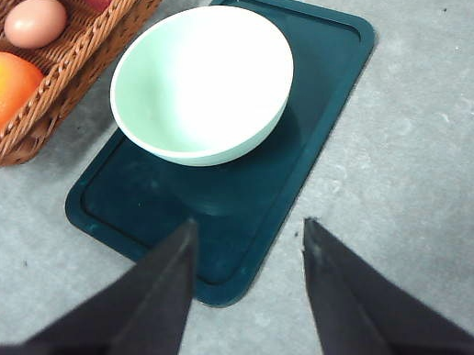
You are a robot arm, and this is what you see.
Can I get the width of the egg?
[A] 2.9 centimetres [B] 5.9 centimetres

B

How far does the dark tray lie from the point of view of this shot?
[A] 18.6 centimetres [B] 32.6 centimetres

B

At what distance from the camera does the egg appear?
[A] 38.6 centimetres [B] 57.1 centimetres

A

